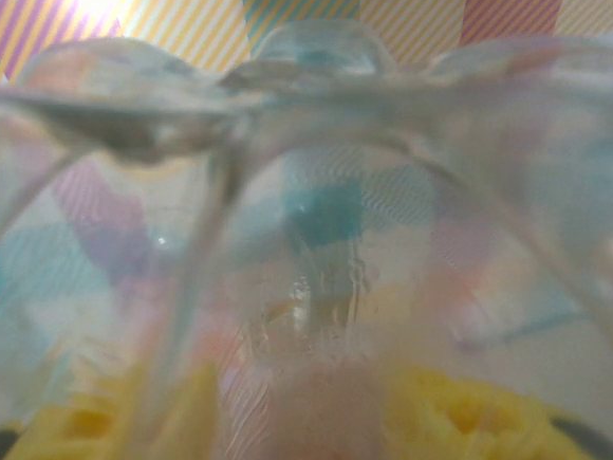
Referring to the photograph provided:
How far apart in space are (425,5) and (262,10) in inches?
5.07

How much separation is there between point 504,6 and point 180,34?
0.260m

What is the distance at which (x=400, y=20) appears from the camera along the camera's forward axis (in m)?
0.326

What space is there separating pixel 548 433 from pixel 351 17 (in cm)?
31.6

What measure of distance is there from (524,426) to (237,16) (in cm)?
30.5

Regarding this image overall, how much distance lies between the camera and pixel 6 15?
0.851 feet

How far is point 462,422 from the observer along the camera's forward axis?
73 mm

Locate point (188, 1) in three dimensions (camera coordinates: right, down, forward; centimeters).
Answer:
(-8.2, -15.9, 28.1)

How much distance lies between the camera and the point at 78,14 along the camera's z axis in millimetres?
268

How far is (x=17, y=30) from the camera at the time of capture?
0.264 metres

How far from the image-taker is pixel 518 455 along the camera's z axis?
0.193ft

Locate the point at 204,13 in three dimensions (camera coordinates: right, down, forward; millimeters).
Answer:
(-72, -154, 287)

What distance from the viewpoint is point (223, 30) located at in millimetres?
295

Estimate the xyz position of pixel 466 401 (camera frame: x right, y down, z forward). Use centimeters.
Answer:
(2.7, 2.9, 7.3)

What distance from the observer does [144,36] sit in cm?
28.4

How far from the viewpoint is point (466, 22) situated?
340mm

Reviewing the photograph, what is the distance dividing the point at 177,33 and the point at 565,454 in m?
0.314
